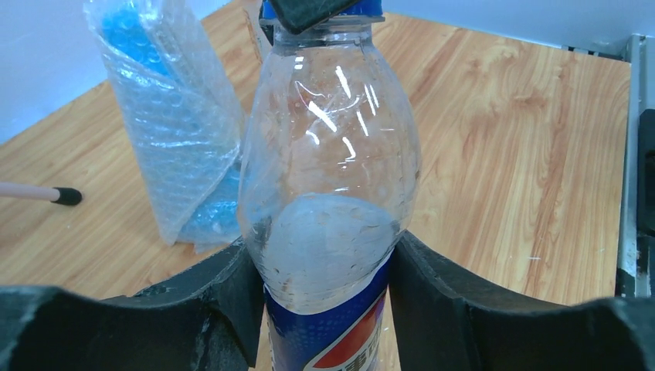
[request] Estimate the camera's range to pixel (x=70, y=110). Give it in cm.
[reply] 48.1 centimeters
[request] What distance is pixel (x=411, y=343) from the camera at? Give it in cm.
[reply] 10.6 centimeters
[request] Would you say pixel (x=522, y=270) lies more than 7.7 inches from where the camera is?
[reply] yes
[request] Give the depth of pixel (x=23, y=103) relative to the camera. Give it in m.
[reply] 0.467 meters
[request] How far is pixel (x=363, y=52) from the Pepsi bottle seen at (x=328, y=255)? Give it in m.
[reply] 0.053 meters
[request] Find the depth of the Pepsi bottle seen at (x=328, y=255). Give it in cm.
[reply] 9.1 centimeters
